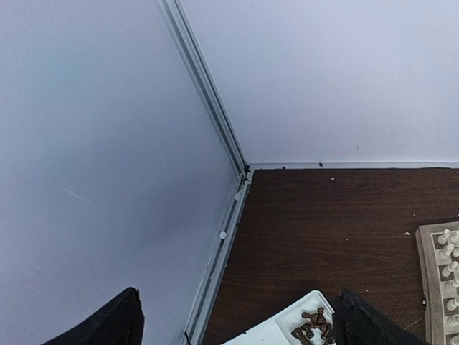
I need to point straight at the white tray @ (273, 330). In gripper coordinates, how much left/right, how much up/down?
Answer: 6.0 cm to the right and 28.4 cm down
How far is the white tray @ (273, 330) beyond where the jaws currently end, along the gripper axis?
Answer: 14.9 cm
